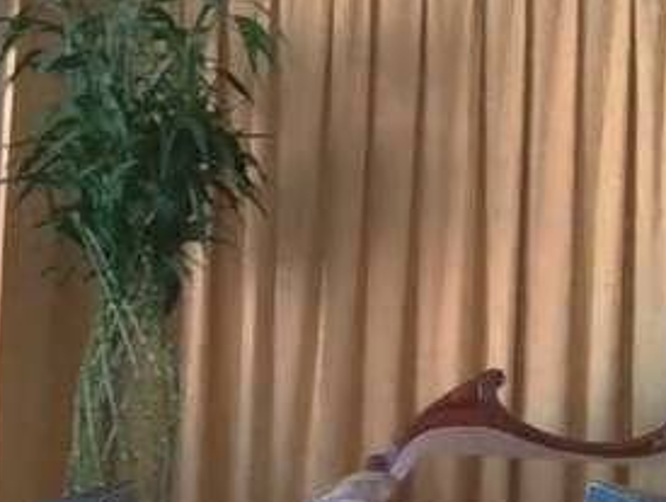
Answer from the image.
**Question:** Which is nearer to the camera, would you say: point (422, 13) or point (66, 3)?
**Answer:** point (66, 3)

**Question:** I need to know: is point (383, 440) over 200 cm from the camera? (Y/N)
**Answer:** Y

**Question:** How far apart are point (422, 13) and point (490, 406) in real space, point to point (cm)? Number only.
**Answer:** 144

**Question:** whether point (90, 355) is farther from the viewer than point (388, 204)
(Y/N)
**Answer:** N

**Question:** Give me the depth of point (490, 406). In cm, please. Number only.
**Answer:** 267

**Question:** From where this photo was taken, how far away is point (492, 340) (cm)? Number only.
**Answer:** 321

